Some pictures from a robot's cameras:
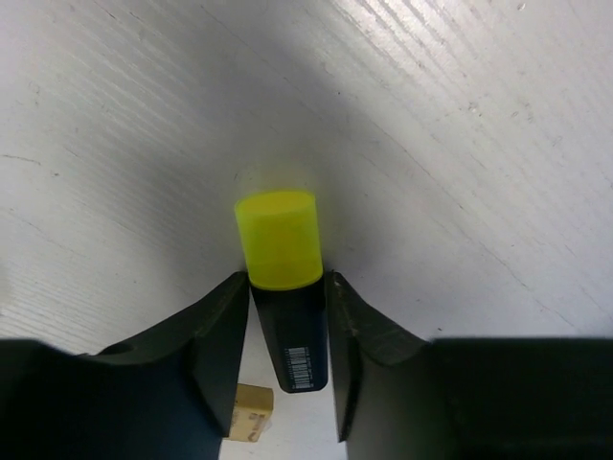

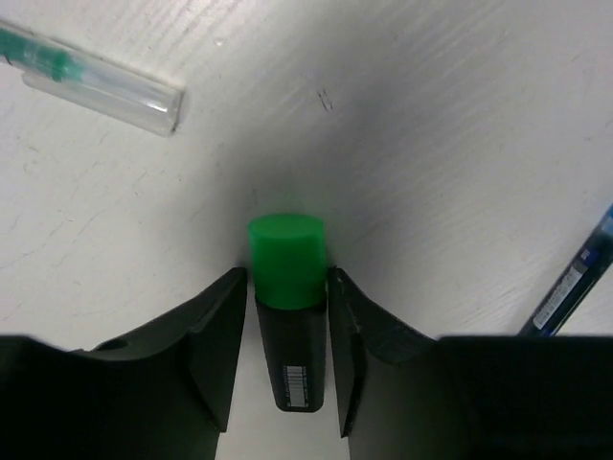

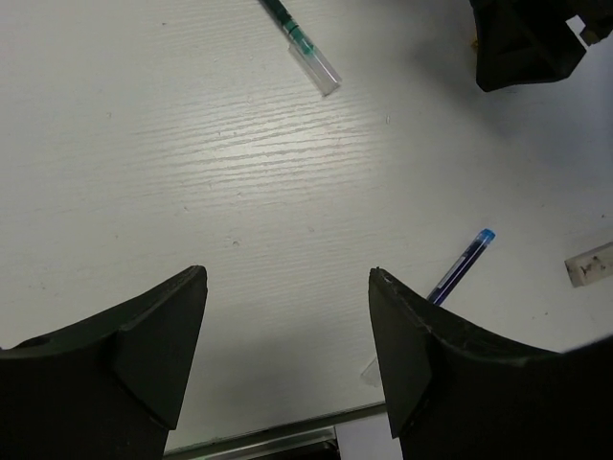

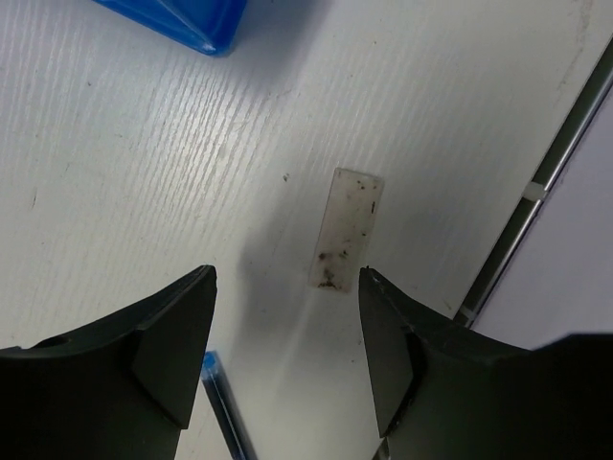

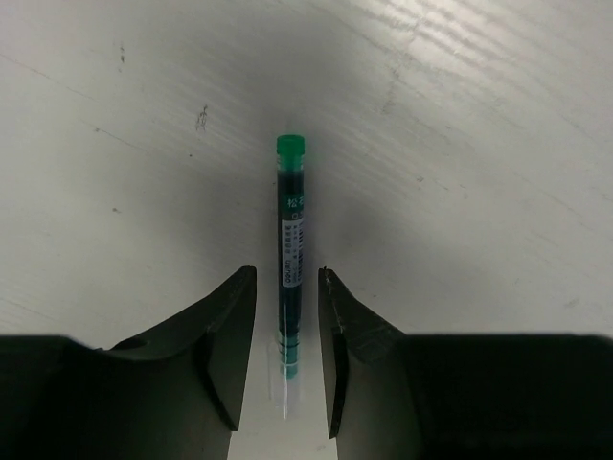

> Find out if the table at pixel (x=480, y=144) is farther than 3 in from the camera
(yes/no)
Yes.
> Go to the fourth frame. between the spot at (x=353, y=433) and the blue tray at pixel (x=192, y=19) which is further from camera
The spot at (x=353, y=433) is farther.
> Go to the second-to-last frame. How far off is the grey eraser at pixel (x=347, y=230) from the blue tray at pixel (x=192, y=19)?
Around 4 in, point to point.
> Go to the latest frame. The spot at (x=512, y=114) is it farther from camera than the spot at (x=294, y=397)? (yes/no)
No.
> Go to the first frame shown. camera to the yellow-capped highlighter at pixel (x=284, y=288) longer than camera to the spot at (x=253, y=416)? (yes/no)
No.
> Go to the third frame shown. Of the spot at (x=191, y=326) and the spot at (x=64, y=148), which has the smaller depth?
It looks like the spot at (x=191, y=326) is nearer.
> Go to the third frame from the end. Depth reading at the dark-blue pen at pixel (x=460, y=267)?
11 in or so.
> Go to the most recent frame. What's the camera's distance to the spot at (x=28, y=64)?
Approximately 5 in.
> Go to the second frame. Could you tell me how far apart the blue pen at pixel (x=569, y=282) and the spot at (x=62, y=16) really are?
I get 8 in.
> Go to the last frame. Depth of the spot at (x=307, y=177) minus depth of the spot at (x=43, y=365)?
The gap is 4 in.
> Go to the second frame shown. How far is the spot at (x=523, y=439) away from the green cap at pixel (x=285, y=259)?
~4 in
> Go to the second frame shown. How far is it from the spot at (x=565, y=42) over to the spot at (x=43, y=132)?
Best guess: 6 in.
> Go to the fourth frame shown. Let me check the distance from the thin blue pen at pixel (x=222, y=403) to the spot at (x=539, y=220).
Close to 7 in.
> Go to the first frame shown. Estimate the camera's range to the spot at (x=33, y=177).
Estimated at 5 in.
